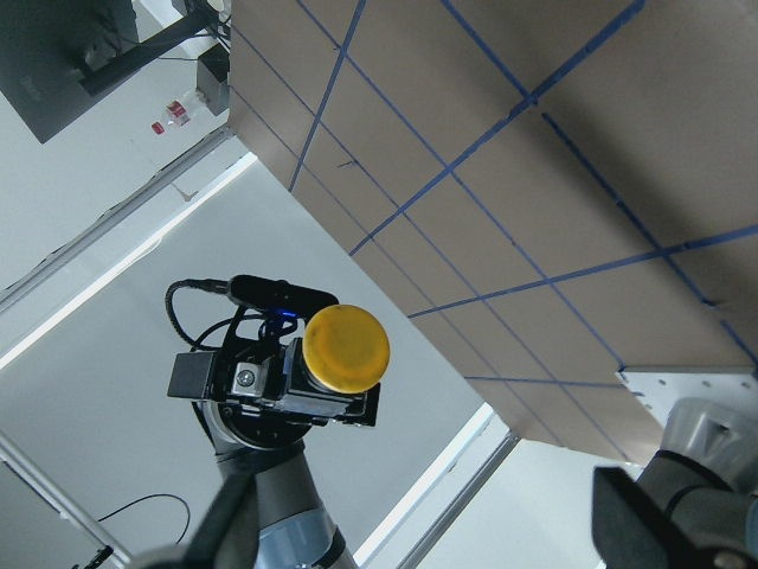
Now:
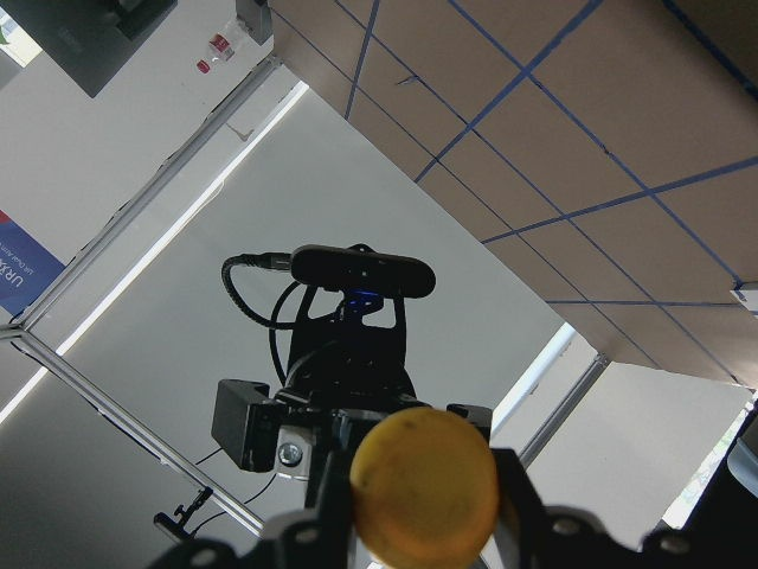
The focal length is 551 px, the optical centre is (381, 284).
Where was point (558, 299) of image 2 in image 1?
[474, 375]
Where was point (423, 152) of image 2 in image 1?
[358, 228]
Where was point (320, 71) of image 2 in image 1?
[269, 146]
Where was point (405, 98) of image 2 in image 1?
[346, 179]
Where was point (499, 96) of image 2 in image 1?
[426, 187]
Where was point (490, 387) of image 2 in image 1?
[410, 462]
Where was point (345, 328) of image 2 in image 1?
moved
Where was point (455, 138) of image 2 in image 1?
[387, 219]
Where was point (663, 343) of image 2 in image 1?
[564, 421]
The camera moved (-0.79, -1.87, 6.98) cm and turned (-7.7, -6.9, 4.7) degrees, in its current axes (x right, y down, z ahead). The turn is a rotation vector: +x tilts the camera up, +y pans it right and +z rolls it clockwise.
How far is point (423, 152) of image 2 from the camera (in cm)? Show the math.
Match in image 1: (358, 228)
Lens distortion: small
With the camera's turn undone = (358, 228) rotated by (7.7, 6.9, -4.7) degrees = (417, 151)
Shift in x = 417 - 423 = -6 px, too small to triangulate
Depth ≈ 122.9 cm
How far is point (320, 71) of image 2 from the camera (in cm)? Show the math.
Match in image 1: (269, 146)
Lens distortion: small
With the camera's turn undone = (269, 146) rotated by (7.7, 6.9, -4.7) degrees = (319, 75)
Shift in y = 75 - 71 = 4 px, too small to triangulate
Depth ≈ 126.5 cm
